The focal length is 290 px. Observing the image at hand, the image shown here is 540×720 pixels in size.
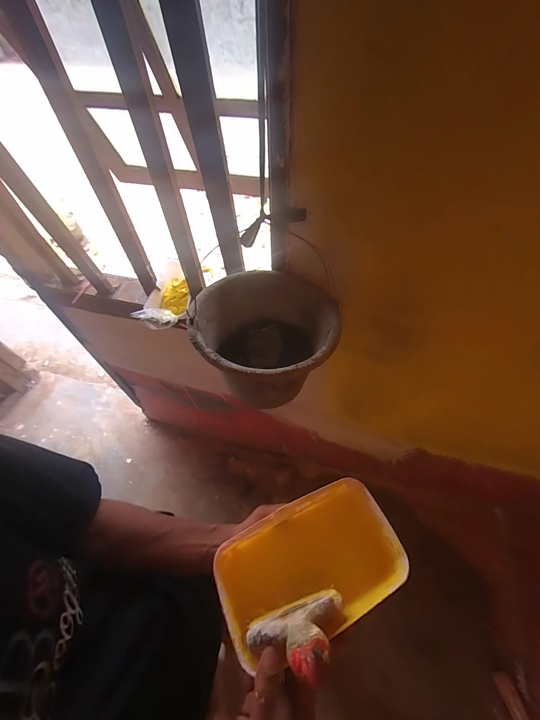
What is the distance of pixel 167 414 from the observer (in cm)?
149.8

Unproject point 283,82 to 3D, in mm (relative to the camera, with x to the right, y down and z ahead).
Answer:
(17, -333, 350)

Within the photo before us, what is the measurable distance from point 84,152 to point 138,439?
1341 millimetres

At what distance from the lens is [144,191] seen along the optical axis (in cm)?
106.9

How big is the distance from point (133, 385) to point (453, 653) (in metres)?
1.63

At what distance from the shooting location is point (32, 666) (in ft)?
0.66

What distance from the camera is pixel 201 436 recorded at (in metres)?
1.51

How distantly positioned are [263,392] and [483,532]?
138.9cm

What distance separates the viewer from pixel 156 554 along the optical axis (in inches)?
14.53

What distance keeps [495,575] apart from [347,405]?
983 mm

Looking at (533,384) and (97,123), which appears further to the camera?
(97,123)

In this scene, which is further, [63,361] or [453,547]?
[63,361]

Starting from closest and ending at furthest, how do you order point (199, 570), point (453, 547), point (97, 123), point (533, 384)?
1. point (199, 570)
2. point (533, 384)
3. point (97, 123)
4. point (453, 547)

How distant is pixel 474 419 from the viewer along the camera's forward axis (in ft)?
2.85

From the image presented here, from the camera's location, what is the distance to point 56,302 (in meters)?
0.88

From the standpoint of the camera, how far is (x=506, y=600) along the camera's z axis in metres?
1.10

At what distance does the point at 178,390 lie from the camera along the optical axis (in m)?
1.17

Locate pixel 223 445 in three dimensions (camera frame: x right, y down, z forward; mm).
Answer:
(-238, 434, 1491)

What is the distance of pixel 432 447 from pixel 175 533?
3.077 ft

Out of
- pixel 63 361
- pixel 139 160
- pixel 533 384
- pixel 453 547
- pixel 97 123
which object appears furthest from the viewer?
pixel 63 361

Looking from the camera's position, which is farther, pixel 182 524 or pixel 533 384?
pixel 533 384

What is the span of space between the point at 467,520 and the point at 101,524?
1.55 meters

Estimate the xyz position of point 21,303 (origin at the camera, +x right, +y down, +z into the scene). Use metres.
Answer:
(-1.873, -0.429, 2.201)
